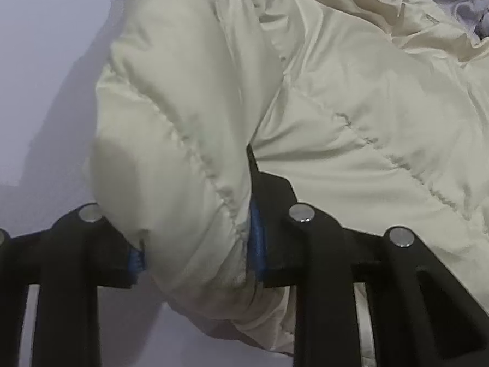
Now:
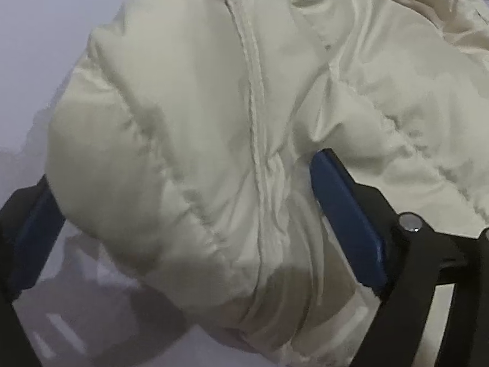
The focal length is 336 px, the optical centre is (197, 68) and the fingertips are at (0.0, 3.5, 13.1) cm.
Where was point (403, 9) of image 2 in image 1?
[351, 18]
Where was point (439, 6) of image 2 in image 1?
[387, 13]
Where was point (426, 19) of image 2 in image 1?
[375, 26]
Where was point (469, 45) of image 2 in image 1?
[417, 45]
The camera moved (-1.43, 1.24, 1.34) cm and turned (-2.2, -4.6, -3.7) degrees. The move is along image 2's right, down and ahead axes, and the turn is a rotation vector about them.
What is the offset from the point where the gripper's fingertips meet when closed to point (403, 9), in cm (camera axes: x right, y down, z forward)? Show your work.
Same point in image 1: (351, 18)
Lens distortion: too large to triangulate
Depth by eye ≈ 15.0 cm
Right of the camera ≈ 10.8 cm
Down from the camera ≈ -3.1 cm
Offset = (right, down, depth) − fingertips = (10.8, -3.1, 15.0) − (0.0, 3.5, 13.1) = (10.8, -6.6, 1.9) cm
Is that point where the fingertips would close? no
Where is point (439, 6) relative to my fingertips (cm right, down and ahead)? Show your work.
Same point in image 1: (387, 13)
Lens distortion: too large to triangulate
Depth by eye ≈ 15.7 cm
Right of the camera ≈ 14.2 cm
Down from the camera ≈ -3.6 cm
Offset = (right, down, depth) − fingertips = (14.2, -3.6, 15.7) − (0.0, 3.5, 13.1) = (14.2, -7.1, 2.6) cm
Is that point where the fingertips would close? no
